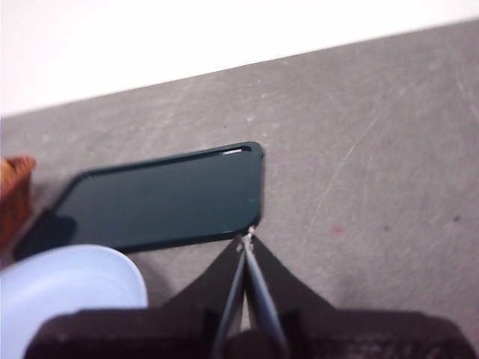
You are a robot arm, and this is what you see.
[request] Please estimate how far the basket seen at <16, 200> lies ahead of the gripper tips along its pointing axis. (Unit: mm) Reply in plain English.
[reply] Along the gripper's pointing direction, the basket seen at <16, 200> lies ahead of the fingertips by 247mm.
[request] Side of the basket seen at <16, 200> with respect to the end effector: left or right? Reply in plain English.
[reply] To bring the tool in line with the basket seen at <16, 200>, nudge it left.
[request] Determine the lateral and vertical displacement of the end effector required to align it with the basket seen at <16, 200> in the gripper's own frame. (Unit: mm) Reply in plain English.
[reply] The alignment correction needed for the basket seen at <16, 200> in the tool frame is 261mm left and 90mm down.
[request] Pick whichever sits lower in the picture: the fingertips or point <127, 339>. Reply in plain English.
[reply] In the picture, point <127, 339> appears lower than the fingertips.
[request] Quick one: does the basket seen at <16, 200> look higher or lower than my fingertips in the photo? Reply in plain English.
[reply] In the photo, the basket seen at <16, 200> appears higher than the fingertips.
